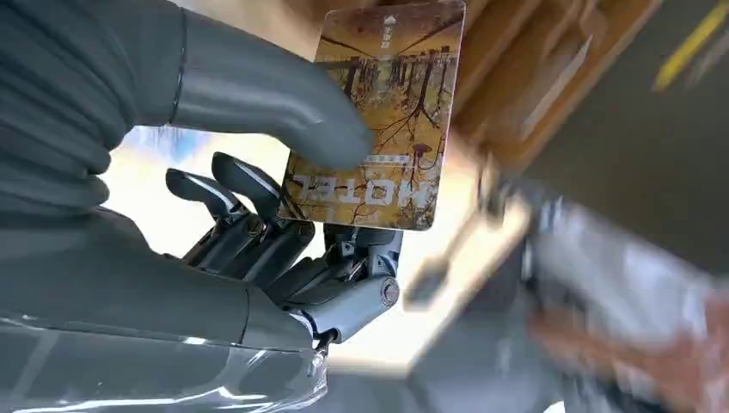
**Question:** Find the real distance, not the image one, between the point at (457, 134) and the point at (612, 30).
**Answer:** I get 10 cm.

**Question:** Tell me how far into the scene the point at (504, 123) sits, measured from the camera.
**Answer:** Around 22 cm.

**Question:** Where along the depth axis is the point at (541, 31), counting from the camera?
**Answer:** Roughly 22 cm from the viewpoint.

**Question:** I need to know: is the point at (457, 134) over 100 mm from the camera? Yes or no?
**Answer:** yes

